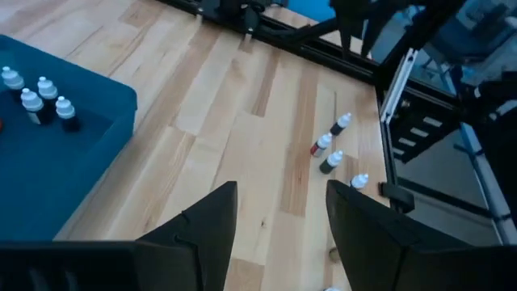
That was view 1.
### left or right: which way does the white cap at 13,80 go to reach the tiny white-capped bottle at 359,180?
Right.

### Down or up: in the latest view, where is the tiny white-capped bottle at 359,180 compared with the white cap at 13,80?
Down.

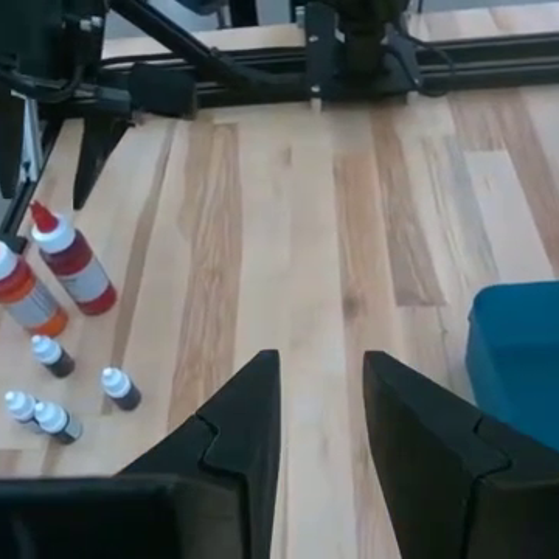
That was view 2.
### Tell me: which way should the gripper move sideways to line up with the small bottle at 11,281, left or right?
Left.

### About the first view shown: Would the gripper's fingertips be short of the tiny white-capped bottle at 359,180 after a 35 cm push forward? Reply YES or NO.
NO.

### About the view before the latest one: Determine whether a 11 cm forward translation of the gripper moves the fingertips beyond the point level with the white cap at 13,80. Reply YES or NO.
NO.

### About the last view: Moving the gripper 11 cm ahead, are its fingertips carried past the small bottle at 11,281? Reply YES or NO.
NO.

